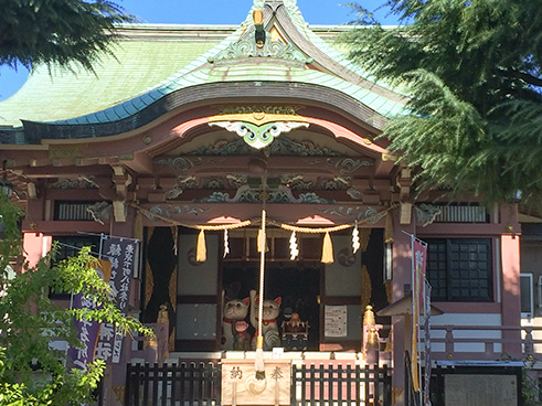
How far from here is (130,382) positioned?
12.0 m

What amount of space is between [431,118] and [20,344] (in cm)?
442

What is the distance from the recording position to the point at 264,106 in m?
11.4

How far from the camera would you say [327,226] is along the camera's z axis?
13.1 metres

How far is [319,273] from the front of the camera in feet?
52.9

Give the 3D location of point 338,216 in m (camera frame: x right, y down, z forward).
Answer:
(1.13, 0.23, 13.00)

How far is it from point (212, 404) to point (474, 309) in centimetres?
480

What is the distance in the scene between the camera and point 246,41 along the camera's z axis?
41.6 ft

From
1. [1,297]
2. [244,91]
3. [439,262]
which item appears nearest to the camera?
[1,297]

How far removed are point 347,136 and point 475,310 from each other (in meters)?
4.19

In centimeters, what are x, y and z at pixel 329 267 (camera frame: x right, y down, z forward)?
(118, 130, 1559)

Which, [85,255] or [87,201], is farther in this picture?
[87,201]

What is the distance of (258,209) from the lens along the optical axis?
12998 millimetres

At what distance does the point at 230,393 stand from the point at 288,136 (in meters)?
4.13

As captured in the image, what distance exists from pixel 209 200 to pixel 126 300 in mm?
2228

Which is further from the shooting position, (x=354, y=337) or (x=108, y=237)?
(x=354, y=337)

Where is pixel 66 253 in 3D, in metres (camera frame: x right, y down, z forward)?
(-3.65, 0.90, 14.06)

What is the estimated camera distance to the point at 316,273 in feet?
53.6

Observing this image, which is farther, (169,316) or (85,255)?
(169,316)

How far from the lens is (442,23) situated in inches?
311

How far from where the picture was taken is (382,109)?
37.5 feet

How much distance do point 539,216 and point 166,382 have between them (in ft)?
28.8

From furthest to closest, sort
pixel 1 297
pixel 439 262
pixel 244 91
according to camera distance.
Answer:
pixel 439 262 > pixel 244 91 > pixel 1 297
